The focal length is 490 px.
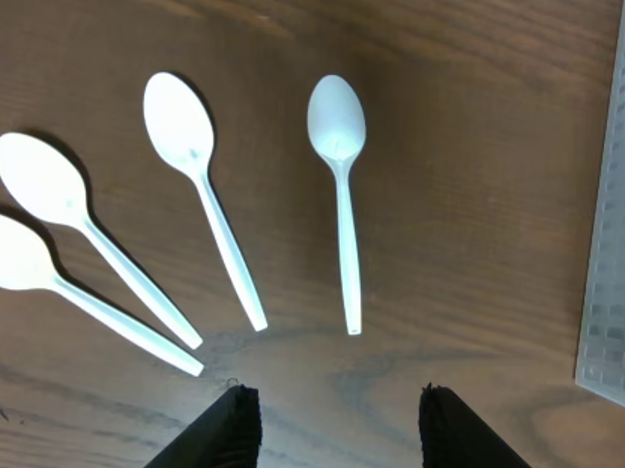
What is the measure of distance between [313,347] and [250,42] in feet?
0.66

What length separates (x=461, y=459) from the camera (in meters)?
0.07

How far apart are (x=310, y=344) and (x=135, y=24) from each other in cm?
23.6

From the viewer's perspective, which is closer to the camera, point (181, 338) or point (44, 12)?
point (181, 338)

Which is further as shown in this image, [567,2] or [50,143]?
[567,2]

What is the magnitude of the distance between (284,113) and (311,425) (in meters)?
0.20

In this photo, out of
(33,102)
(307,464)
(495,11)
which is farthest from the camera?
(495,11)

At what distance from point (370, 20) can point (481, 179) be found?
0.432ft

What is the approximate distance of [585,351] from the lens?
0.30 meters

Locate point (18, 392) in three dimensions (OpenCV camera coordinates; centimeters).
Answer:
(-17.3, 9.4, 29.3)

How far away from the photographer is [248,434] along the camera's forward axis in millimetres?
94

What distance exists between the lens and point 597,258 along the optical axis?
308mm

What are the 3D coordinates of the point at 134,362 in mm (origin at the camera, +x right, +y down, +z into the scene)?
(-107, 78, 298)

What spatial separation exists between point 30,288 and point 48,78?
13.3 cm

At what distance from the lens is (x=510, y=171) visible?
1.055ft

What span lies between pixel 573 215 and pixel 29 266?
1.135 feet

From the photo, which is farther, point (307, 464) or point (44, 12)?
point (44, 12)

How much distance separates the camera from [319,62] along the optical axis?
0.33 meters

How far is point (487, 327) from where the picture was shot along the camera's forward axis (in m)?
0.31

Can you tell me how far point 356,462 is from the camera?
0.968 ft

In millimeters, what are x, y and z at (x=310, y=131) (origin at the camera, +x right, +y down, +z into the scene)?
(-1, -66, 318)

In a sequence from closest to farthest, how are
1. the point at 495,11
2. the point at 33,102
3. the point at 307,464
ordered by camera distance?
the point at 307,464 < the point at 33,102 < the point at 495,11

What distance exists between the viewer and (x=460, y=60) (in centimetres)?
33.0
